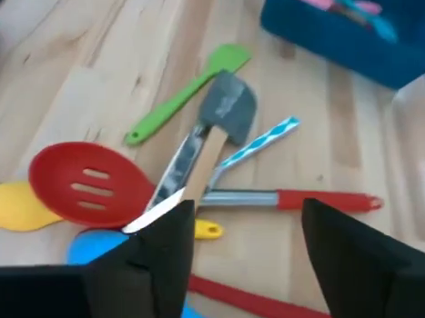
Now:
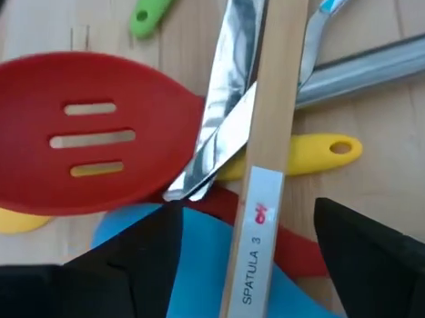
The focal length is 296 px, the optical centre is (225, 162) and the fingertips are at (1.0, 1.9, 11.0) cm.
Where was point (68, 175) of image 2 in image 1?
[77, 204]
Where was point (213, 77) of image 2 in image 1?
[166, 180]
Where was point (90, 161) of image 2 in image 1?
[89, 200]
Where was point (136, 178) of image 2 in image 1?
[110, 216]
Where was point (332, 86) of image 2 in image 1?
[217, 200]
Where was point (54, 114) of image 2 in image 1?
[78, 171]
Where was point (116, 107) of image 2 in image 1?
[109, 177]
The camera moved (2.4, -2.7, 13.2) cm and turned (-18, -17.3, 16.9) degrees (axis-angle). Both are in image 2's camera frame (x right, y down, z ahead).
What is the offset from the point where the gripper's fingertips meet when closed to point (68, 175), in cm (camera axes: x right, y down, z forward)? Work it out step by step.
Same point in image 1: (77, 204)
Lens distortion: small
Without the rotation = (77, 204) rotated by (18, 17.3, -16.9) degrees = (180, 136)
Disparity in x = 180 - 68 = 112 px
Pixels from centre = 180 - 225 = -45 px
Depth = (focal length · move right - pixels from centre · move ahead) / disparity = (296 · 2.4 - (-45) · 13.2) / 112 = (710.4 - (-594)) / 112 = 1304.4 / 112 = 11.6 cm
Right of the camera = (x - centre x) · depth / focal length = (68 - 225) · 11.6 / 296 = -6.2 cm
Down from the camera = (y - centre y) · depth / focal length = (175 - 162) · 11.6 / 296 = 0.5 cm
Offset = (right, down, depth) - fingertips = (-6.2, 0.5, 11.6) - (1.0, 1.9, 11.0) = (-7.2, -1.4, 0.6) cm
Between the fingers? no
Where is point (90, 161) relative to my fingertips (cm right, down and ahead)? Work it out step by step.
Same point in image 1: (89, 200)
Lens distortion: small
Without the rotation = (89, 200) rotated by (18, 17.3, -16.9) degrees = (189, 130)
Disparity in x = 189 - 90 = 99 px
Pixels from centre = 189 - 225 = -36 px
Depth = (focal length · move right - pixels from centre · move ahead) / disparity = (296 · 2.4 - (-36) · 13.2) / 99 = (710.4 - (-475.2)) / 99 = 1185.6 / 99 = 12.0 cm
Right of the camera = (x - centre x) · depth / focal length = (90 - 225) · 12.0 / 296 = -5.5 cm
Down from the camera = (y - centre y) · depth / focal length = (161 - 162) · 12.0 / 296 = 0.0 cm
Offset = (right, down, depth) - fingertips = (-5.5, 0.0, 12.0) - (1.0, 1.9, 11.0) = (-6.5, -1.9, 1.0) cm
Between the fingers? no
